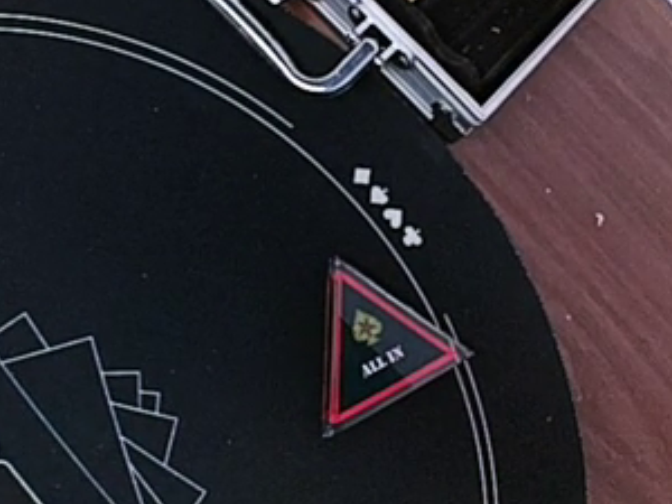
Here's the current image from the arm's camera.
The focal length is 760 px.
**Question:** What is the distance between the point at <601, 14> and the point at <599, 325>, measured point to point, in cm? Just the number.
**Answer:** 17.5

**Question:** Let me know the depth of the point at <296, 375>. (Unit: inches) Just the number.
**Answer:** 11.3

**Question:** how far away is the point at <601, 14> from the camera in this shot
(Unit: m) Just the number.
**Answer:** 0.391

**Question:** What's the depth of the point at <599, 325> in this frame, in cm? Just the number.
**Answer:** 34.1

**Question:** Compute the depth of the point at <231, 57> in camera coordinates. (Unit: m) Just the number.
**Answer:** 0.308

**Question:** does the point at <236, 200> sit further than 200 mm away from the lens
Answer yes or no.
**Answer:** yes

